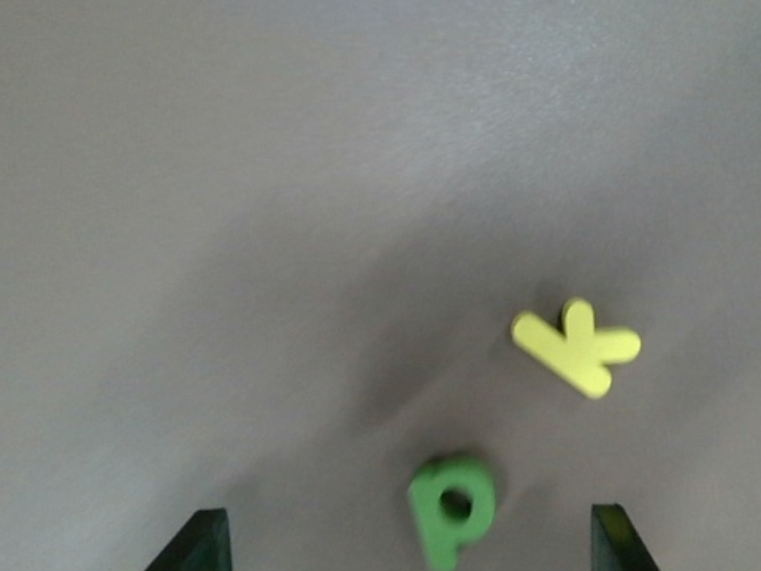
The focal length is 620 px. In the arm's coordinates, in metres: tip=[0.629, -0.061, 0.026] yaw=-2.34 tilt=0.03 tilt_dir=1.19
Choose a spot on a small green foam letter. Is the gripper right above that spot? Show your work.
Small green foam letter: pixel (451, 492)
Spot straight below the gripper: (416, 483)
Gap right in the image ~ 0.010 m
Gap up in the image ~ -0.006 m
Image right, in the arm's axes = (cos(yaw), sin(yaw)) = (cos(-2.34), sin(-2.34)) = (-0.696, -0.718)
Image up, in the arm's axes = (-sin(yaw), cos(yaw)) = (0.718, -0.696)
Move = gap right * image right + gap up * image up = 0.010 * (-0.696, -0.718) + (-0.006) * (0.718, -0.696) = (-0.011, -0.003) m
New position = tip + move = (0.629, -0.061) + (-0.011, -0.003) = (0.618, -0.064) m
Distance to move = sqrt((-0.011)**2 + (-0.003)**2) = 0.011 m
Lined up (within 0.02 m)? 0.011 < 0.02, so yes
